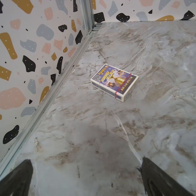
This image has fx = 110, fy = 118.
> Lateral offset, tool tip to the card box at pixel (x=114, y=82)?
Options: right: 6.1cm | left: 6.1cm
right: 6.1cm
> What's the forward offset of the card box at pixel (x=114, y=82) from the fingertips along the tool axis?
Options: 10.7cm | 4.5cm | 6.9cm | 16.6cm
16.6cm
